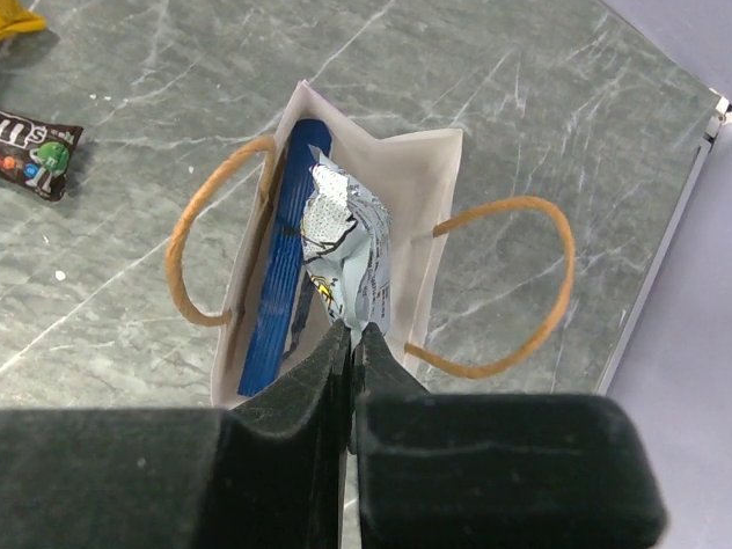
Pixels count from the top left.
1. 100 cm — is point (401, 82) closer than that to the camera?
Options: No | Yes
Yes
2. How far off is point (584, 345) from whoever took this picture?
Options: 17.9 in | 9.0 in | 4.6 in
17.9 in
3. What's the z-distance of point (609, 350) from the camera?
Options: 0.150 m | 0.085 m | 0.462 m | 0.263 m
0.462 m
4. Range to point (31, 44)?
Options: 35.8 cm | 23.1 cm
35.8 cm
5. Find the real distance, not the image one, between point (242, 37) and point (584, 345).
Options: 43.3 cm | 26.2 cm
43.3 cm
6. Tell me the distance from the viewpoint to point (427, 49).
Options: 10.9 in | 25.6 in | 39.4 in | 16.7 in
16.7 in
